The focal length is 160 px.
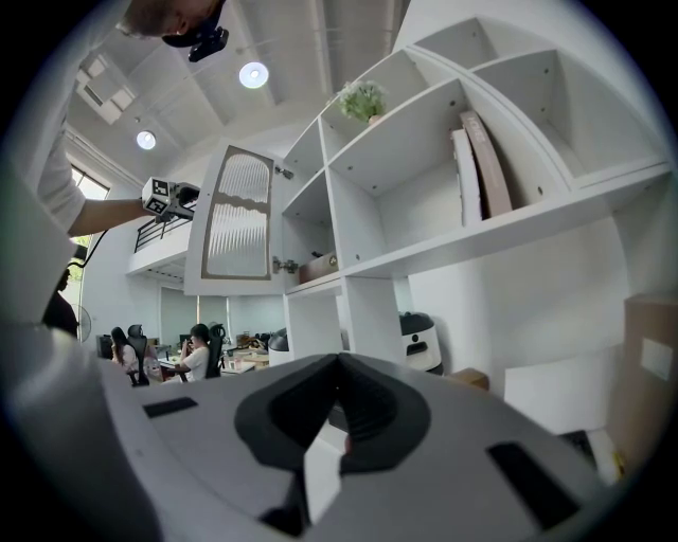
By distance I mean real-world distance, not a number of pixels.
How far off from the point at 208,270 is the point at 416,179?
690mm

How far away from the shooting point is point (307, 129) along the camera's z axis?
512 mm

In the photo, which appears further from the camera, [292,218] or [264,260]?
[292,218]

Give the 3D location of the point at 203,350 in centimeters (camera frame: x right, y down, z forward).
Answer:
(-136.4, 77.7, 121.8)

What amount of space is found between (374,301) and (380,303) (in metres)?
0.028

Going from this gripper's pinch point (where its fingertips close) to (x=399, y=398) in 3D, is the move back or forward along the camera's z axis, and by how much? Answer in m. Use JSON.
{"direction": "back", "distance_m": 0.054}

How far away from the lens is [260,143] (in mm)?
2632

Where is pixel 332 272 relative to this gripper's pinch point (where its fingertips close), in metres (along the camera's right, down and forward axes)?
(-0.013, -0.056, 0.310)

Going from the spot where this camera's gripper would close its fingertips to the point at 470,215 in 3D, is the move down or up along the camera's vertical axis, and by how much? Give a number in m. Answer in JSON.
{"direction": "up", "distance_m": 0.155}

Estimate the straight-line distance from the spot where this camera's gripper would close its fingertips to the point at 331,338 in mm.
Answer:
522

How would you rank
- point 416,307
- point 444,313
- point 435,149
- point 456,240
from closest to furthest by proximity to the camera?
point 456,240
point 435,149
point 444,313
point 416,307

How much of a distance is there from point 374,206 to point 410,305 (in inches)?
60.21

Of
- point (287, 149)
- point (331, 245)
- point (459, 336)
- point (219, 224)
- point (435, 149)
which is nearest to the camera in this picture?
point (435, 149)

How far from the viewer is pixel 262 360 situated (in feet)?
10.763

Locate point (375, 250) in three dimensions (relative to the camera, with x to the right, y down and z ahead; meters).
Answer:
(0.104, -0.068, 0.455)

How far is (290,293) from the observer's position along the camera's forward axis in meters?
0.491

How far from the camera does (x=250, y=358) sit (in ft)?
10.462

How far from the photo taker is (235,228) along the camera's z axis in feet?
1.477

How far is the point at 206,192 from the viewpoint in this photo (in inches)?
15.43

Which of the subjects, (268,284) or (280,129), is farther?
(280,129)

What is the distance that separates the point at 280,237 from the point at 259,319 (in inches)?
268.63

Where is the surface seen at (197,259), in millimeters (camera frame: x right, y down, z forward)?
(-392, -38, 353)

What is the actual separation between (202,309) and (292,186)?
674.9 centimetres

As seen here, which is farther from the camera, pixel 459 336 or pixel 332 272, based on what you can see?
pixel 459 336

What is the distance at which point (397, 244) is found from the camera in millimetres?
500

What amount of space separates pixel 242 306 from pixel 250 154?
680.3 cm

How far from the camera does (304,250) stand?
621mm
